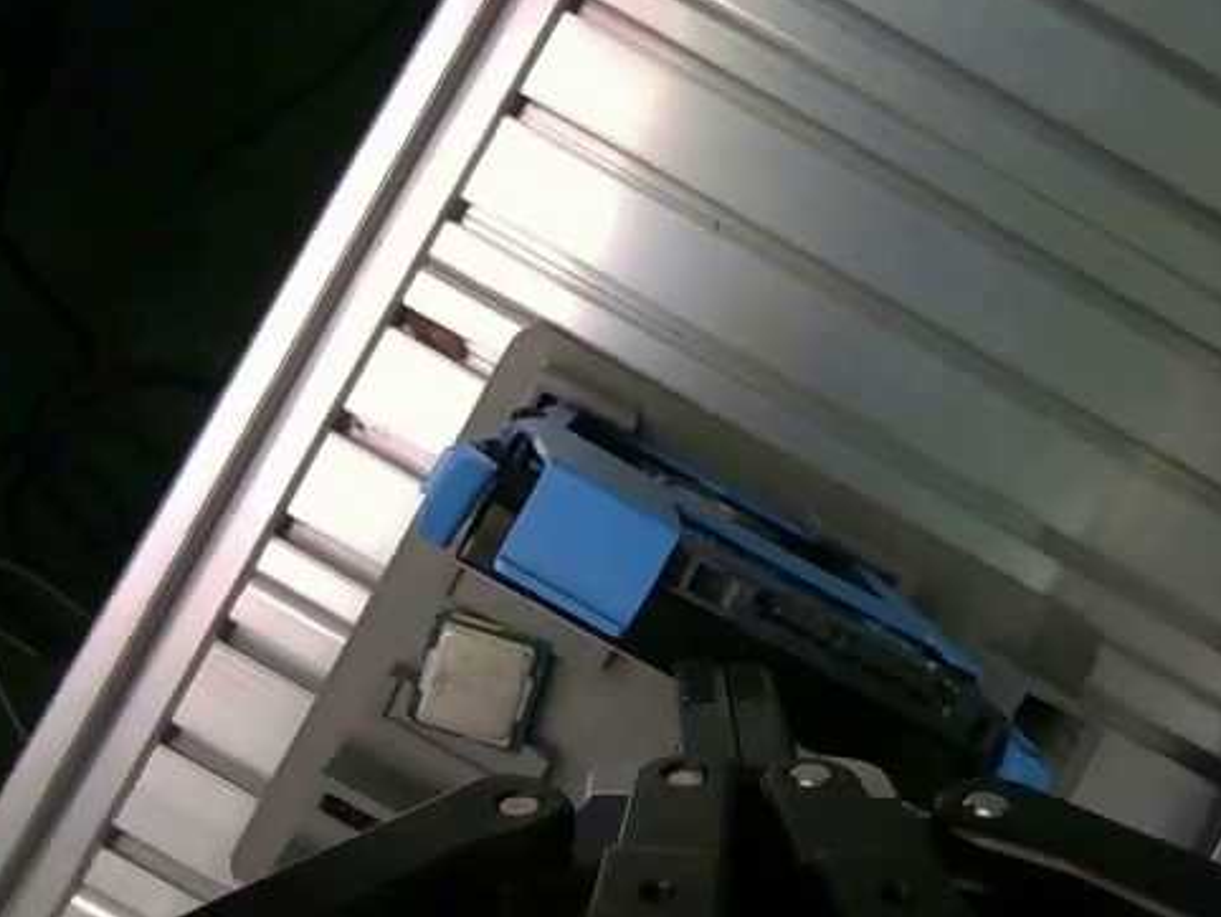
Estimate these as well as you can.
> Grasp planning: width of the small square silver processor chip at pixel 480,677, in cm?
3.7
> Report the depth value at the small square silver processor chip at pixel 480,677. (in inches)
12.3
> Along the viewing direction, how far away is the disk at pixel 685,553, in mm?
176
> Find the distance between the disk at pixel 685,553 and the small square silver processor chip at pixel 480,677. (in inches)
6.4
